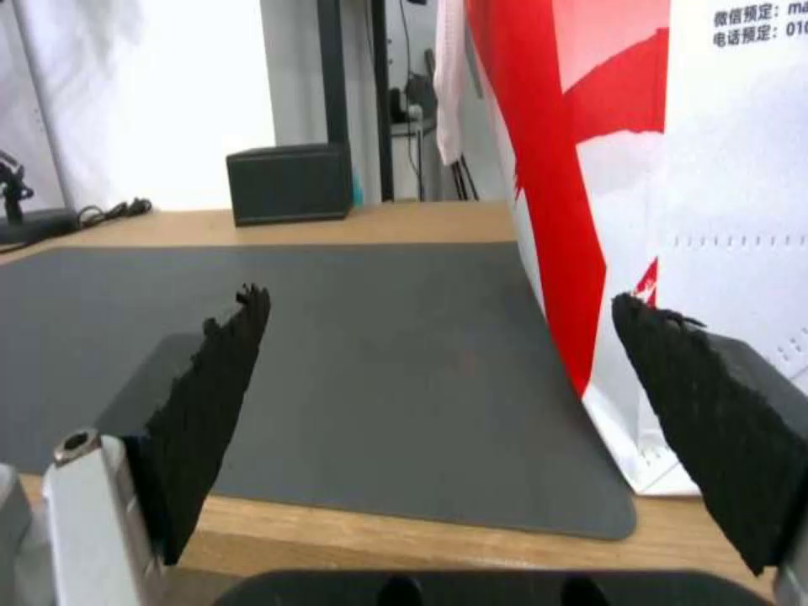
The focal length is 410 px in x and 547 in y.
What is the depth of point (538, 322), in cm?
37.2
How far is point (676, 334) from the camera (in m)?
0.098
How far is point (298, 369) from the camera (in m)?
0.334
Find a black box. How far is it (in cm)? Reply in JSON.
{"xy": [290, 182], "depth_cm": 72.1}
